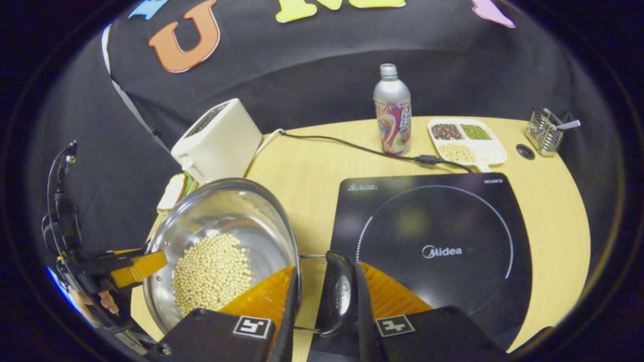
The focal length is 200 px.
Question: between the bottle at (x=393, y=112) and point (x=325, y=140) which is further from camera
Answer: point (x=325, y=140)

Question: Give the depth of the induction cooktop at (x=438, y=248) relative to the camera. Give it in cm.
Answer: 19.6 centimeters

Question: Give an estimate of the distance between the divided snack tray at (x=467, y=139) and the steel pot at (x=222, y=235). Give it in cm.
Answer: 49.8 centimeters

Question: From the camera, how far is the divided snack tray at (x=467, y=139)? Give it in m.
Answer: 0.337 meters

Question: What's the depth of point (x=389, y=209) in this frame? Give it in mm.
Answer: 255 millimeters

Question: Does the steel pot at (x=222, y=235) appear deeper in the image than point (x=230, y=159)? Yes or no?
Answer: no

